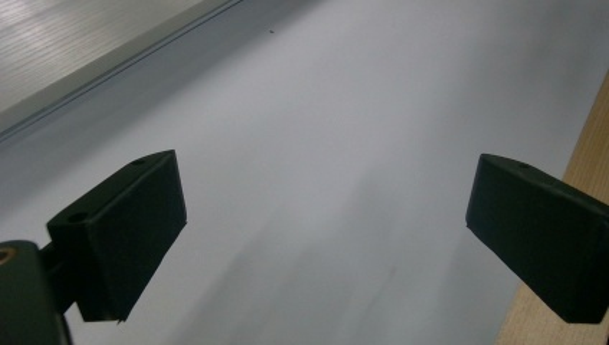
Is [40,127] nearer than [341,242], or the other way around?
[341,242]

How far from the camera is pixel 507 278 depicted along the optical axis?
134 mm

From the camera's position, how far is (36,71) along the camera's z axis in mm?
170

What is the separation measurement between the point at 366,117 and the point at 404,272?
8.9 centimetres

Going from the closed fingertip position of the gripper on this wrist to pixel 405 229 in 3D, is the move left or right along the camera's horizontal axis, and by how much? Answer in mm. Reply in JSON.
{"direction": "right", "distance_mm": 37}

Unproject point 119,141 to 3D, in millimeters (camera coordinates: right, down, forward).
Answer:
(-98, -17, 165)

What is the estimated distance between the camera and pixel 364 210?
149 mm

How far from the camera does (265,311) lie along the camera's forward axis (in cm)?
12.3

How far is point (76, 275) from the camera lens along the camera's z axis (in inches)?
2.48

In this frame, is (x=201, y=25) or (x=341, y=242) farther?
(x=201, y=25)

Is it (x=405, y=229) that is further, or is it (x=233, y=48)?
(x=233, y=48)

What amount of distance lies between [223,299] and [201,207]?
44 mm

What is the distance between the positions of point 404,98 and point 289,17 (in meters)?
0.11

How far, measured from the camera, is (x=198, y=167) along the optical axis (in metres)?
0.16

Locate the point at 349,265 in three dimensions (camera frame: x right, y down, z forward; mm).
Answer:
(19, 40, 134)

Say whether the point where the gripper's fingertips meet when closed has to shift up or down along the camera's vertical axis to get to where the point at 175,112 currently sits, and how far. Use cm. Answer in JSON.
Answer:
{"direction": "up", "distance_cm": 3.6}

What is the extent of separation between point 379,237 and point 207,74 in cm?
14.2

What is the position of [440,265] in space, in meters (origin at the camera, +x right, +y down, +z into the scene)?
(0.059, 0.040, 0.136)

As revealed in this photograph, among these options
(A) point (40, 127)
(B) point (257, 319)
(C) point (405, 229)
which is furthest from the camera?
(A) point (40, 127)

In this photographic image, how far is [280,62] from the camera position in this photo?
0.668 ft

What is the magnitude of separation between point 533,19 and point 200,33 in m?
0.26

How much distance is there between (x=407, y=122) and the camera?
0.18 metres

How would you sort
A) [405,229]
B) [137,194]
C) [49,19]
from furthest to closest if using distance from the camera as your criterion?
[49,19]
[405,229]
[137,194]

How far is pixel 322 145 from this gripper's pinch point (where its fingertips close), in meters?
0.06

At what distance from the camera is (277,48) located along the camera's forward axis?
212 mm

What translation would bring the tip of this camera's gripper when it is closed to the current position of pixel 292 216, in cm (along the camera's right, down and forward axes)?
(-1.6, 1.8, 3.4)

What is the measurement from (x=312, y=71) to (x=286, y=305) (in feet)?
0.46
